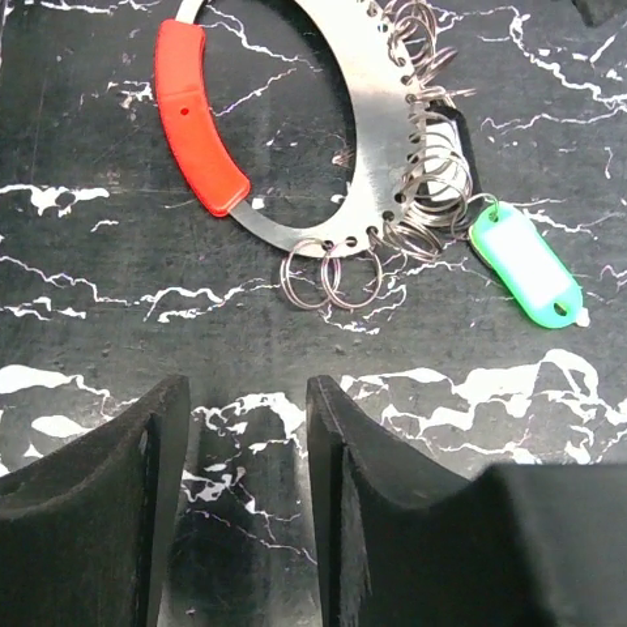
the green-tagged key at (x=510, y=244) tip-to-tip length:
49 mm
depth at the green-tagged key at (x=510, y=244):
198 mm
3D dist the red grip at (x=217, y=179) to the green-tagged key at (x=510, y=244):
105 mm
